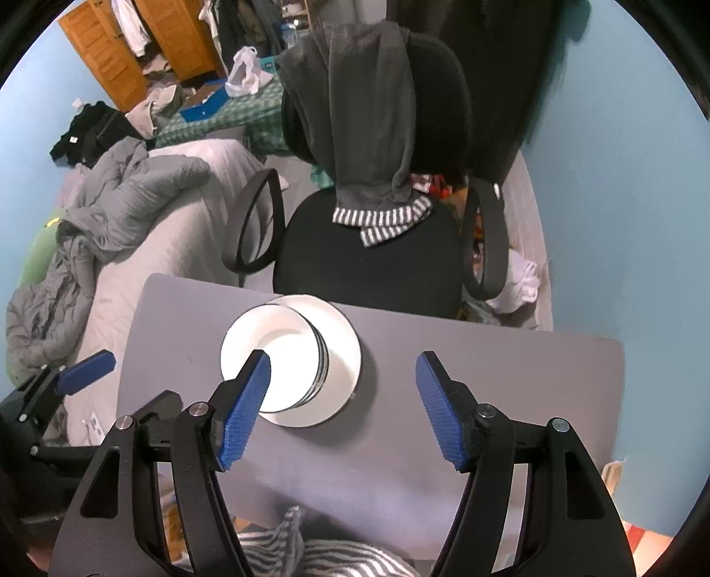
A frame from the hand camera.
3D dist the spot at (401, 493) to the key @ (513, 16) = key not found
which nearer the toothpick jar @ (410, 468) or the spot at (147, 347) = not in frame
nearer of the spot at (379, 511) and the spot at (389, 84) = the spot at (379, 511)
the spot at (211, 345) distance to camera = 0.401 m
the bowl z distance from camera = 0.269 m
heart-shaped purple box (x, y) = can't see any heart-shaped purple box
direct distance the plate @ (341, 350)–the spot at (554, 177) = 0.753 m
